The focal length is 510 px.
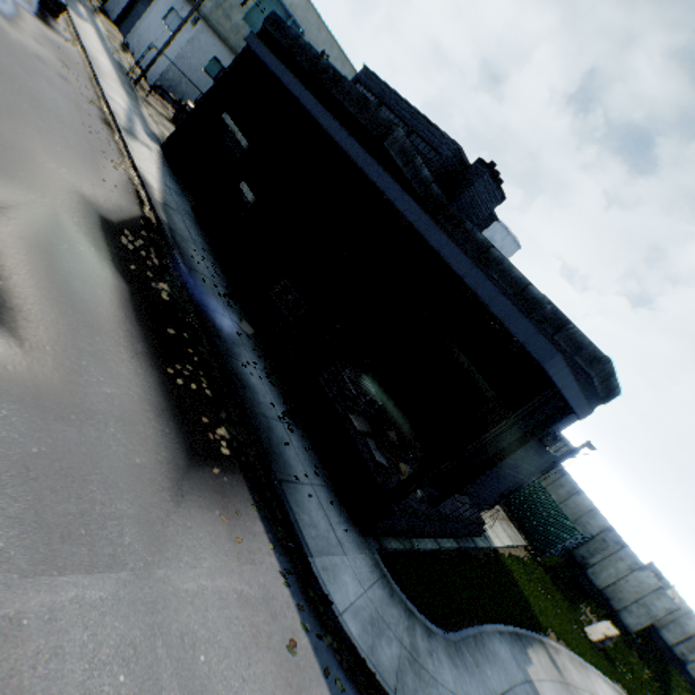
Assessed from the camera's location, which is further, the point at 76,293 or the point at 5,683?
the point at 76,293

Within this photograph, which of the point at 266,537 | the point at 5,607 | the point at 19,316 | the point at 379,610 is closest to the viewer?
the point at 5,607

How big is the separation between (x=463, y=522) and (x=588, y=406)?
549 centimetres

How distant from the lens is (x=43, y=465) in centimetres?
640

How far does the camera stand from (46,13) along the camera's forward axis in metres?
22.8

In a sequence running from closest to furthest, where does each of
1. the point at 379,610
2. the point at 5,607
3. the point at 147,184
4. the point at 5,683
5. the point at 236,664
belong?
the point at 5,683 < the point at 5,607 < the point at 236,664 < the point at 379,610 < the point at 147,184

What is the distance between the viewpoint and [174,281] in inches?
543

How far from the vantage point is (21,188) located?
10633mm

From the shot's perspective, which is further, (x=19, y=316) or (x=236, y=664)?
(x=19, y=316)

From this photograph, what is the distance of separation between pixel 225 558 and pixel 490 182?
16.2 metres

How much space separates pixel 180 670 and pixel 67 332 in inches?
228

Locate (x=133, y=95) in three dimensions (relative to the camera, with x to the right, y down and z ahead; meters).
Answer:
(-10.72, -12.51, 24.58)

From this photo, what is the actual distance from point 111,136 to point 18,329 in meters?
13.3

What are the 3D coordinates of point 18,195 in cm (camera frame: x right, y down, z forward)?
(-709, -326, 1036)

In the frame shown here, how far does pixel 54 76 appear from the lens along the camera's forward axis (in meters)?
17.6

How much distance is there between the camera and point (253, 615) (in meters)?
7.68

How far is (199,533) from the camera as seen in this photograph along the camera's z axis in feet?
26.0

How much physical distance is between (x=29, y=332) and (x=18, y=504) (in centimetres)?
324

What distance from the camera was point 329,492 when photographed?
12.2m

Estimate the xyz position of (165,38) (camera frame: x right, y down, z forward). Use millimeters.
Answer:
(-10978, -18381, 29691)

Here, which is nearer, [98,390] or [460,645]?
[98,390]

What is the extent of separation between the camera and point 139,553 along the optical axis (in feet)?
22.0

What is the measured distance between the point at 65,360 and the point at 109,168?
401 inches
